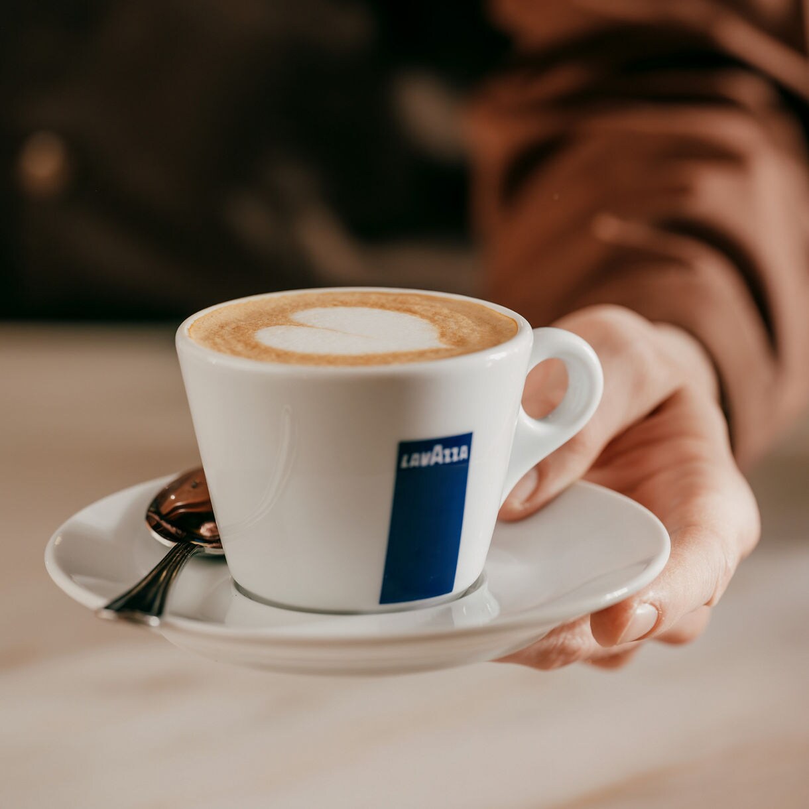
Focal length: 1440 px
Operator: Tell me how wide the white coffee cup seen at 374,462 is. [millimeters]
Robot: 94 millimeters
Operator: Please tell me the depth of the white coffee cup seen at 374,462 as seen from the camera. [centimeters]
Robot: 33.4 centimeters
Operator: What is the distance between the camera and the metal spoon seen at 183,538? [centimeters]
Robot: 37.6 centimeters
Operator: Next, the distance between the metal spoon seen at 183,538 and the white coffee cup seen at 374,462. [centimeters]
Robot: 7.0 centimeters
